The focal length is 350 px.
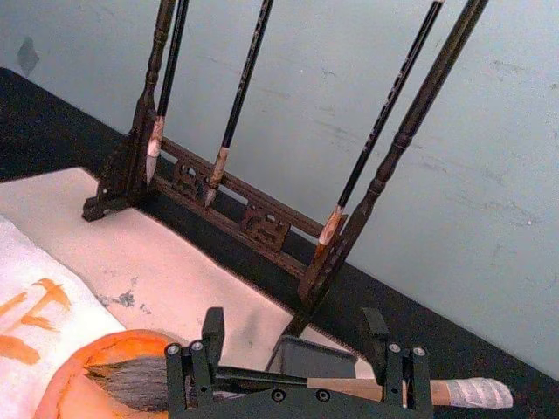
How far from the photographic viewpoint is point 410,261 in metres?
0.450

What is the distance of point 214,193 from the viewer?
1.118ft

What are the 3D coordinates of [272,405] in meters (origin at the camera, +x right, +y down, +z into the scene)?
(-0.001, 0.056, 0.098)

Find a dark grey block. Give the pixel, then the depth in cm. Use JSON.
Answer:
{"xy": [314, 358], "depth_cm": 25.1}

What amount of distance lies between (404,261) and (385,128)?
0.175m

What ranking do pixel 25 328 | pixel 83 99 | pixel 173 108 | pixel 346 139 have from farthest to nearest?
1. pixel 83 99
2. pixel 173 108
3. pixel 346 139
4. pixel 25 328

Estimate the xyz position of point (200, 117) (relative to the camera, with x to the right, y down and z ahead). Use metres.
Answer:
(-0.121, -0.145, 0.538)

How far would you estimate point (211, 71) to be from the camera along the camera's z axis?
50.7 cm

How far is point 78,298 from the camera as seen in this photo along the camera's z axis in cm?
27.8

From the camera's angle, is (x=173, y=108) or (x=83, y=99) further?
(x=83, y=99)

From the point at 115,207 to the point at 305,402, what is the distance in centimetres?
36.5

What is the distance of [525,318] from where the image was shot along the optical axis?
40.8 centimetres

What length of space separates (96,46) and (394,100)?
1.880ft

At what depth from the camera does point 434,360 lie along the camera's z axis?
0.368 metres

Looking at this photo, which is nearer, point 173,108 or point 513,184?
point 513,184

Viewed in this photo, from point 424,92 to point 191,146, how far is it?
1.315 ft

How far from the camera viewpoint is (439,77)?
0.774 feet

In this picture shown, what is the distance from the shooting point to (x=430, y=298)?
452mm
